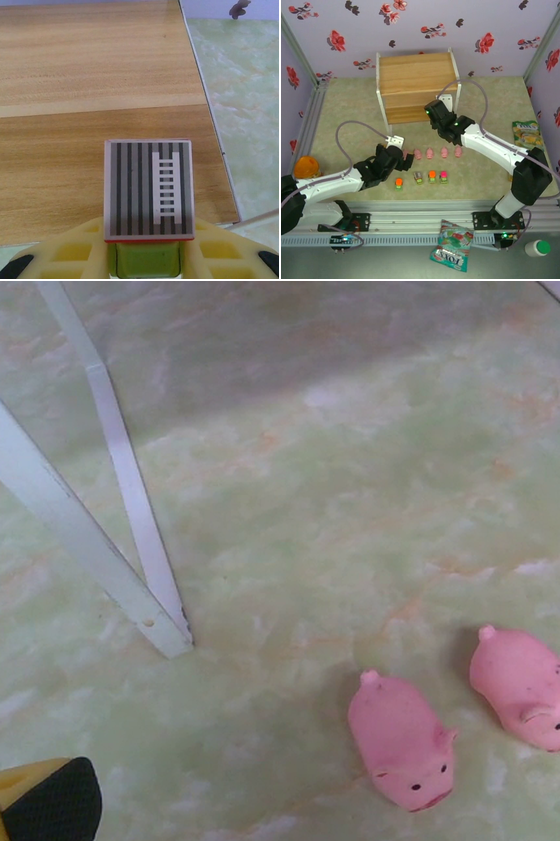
Question: which way to nudge the arm for the white shelf leg at (52, 503), left or right
Answer: left

Question: For the white shelf leg at (52, 503), give the up-or-down offset from the gripper's boresight in the wrist image.
Answer: up 0.029 meters

Question: Is the gripper going to be short of the white shelf leg at (52, 503) even after moving 0.1 meters in the direction it points?
Answer: no

